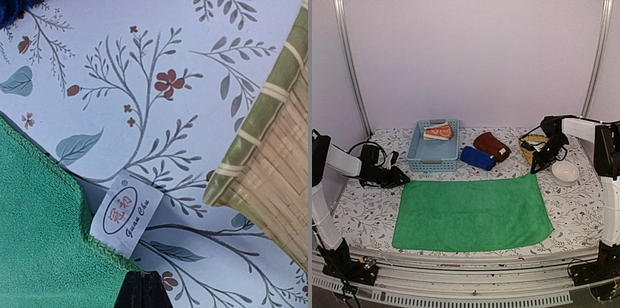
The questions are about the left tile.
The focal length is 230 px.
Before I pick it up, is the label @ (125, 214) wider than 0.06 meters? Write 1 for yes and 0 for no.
0
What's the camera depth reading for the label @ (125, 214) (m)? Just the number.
0.110
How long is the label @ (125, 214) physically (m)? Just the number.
0.037
